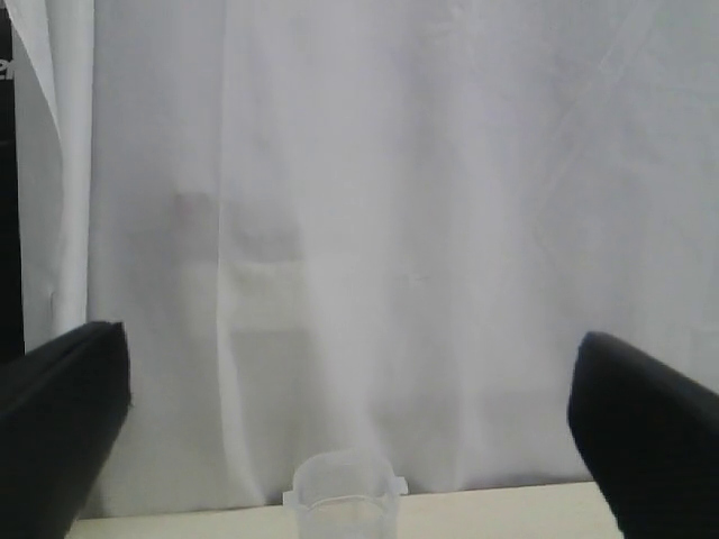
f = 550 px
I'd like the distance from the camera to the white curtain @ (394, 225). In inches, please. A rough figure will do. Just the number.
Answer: 21
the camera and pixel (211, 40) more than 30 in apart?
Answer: No.
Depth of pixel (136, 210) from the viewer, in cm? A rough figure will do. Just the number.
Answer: 51
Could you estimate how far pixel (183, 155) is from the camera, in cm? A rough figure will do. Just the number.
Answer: 50
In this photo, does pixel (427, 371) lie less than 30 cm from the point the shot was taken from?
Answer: No.
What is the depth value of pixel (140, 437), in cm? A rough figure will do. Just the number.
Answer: 58
